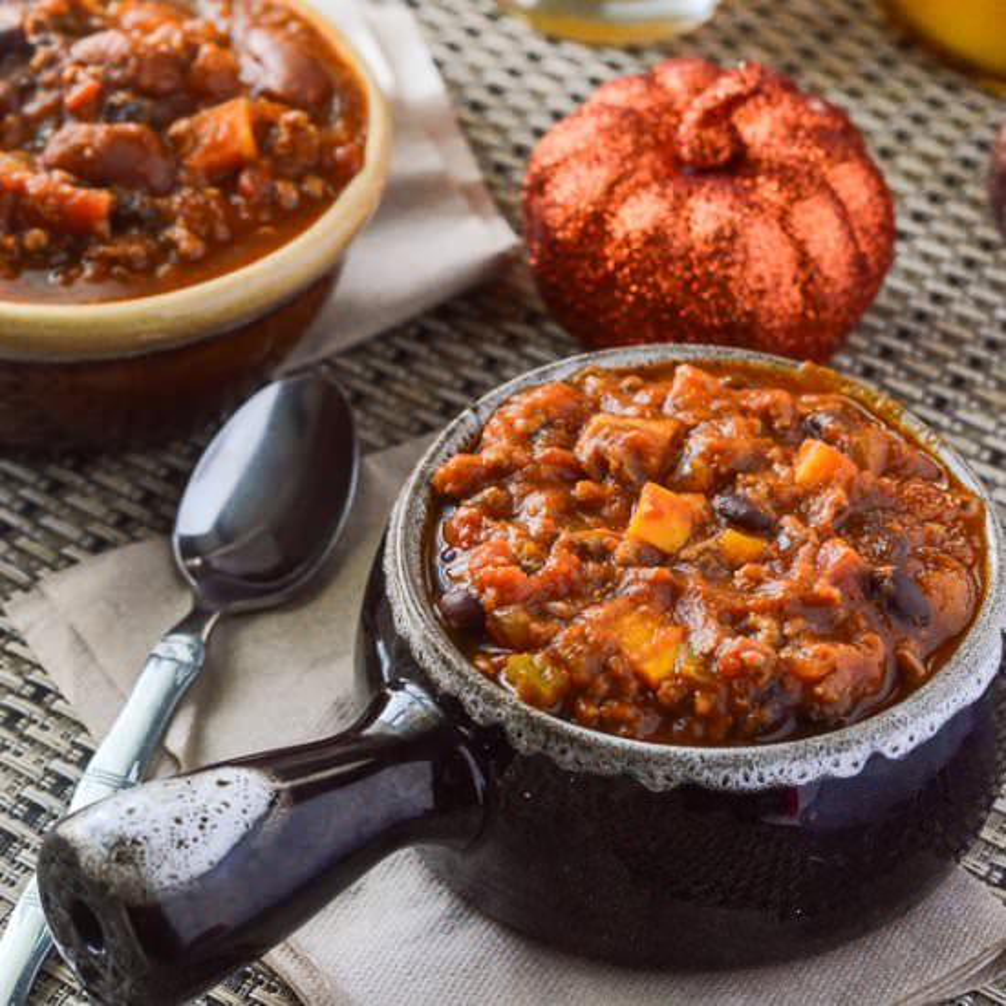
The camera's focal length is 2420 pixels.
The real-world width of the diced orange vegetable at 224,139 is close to 1.5 cm.
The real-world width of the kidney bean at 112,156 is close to 1.2 cm.
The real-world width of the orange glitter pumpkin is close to 7.8 cm.
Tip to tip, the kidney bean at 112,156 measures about 2.6 cm.
